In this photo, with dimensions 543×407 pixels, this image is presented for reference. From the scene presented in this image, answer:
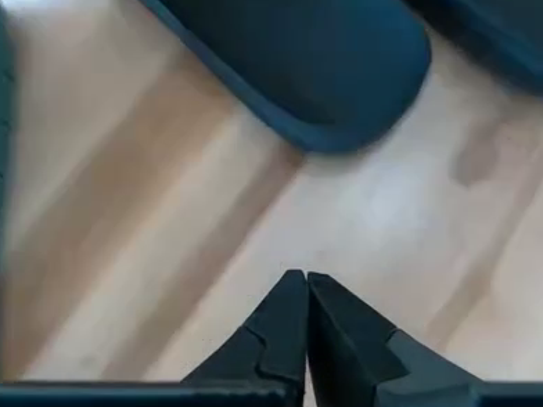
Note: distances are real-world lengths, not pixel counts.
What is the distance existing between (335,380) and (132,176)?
0.162m

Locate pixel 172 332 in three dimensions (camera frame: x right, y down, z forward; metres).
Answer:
(-0.043, 0.057, 0.194)

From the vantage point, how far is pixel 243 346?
6.6cm

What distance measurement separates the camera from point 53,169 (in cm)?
21.4

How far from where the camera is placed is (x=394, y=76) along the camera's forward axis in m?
0.195

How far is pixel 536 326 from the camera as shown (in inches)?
7.52

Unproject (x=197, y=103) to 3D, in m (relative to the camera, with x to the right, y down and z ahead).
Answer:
(-0.036, -0.049, 0.219)

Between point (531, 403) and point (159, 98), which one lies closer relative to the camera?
point (531, 403)

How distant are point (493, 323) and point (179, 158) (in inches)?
6.27

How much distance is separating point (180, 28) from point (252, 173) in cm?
7.7

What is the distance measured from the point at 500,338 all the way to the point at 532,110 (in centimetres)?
10.9

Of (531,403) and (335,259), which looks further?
(335,259)

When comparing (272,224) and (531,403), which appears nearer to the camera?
(531,403)

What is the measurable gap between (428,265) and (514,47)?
10.2 cm

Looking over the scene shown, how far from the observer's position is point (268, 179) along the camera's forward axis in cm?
20.9

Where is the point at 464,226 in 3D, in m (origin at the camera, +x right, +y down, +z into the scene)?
(0.087, 0.010, 0.202)

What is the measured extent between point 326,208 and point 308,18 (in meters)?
0.087

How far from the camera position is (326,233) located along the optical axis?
0.203m

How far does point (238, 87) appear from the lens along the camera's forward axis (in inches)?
8.09

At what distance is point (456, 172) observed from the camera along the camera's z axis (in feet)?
0.682

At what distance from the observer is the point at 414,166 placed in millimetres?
209
